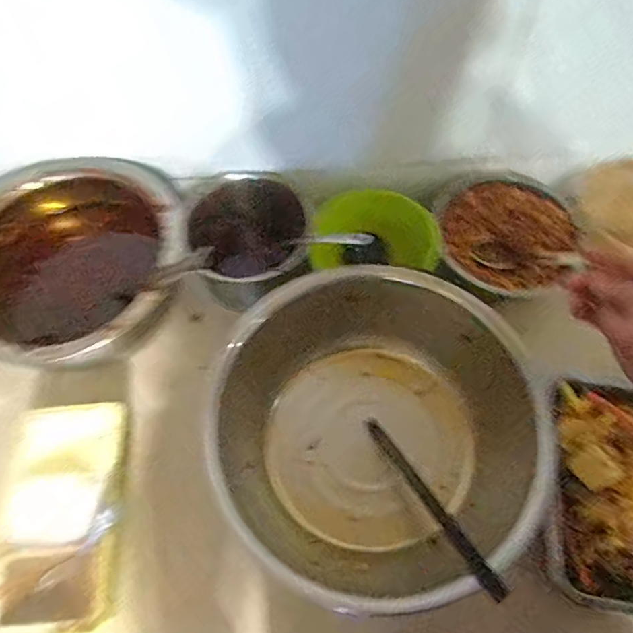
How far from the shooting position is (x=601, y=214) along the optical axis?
799 mm

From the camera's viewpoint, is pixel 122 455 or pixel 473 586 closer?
pixel 473 586

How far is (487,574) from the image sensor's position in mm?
453

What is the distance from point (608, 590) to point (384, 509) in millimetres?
251

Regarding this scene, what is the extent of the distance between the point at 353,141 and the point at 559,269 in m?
0.38

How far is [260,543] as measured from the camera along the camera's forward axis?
498 millimetres

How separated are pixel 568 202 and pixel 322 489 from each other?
565mm

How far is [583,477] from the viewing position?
1.937ft

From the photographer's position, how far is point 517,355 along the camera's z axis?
22.99 inches

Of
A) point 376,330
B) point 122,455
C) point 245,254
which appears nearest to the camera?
point 122,455

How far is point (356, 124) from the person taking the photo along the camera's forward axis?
815mm

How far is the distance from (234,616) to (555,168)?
0.76 m

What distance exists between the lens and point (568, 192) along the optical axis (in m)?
0.79

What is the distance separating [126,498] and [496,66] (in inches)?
29.74

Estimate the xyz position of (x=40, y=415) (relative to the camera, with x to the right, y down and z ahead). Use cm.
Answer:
(-32.8, 11.7, 60.1)

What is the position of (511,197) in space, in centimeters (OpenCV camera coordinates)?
(28.7, -17.5, 74.5)

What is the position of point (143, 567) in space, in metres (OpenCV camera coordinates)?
(-0.200, 0.291, 0.588)

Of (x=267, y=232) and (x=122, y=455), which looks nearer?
(x=122, y=455)

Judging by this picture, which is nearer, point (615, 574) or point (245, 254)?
point (615, 574)

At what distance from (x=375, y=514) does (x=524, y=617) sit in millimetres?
189

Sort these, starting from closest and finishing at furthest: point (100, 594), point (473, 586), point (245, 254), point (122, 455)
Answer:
point (473, 586) → point (100, 594) → point (122, 455) → point (245, 254)

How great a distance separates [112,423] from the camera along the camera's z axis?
0.59 metres

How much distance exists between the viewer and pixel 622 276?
0.46m
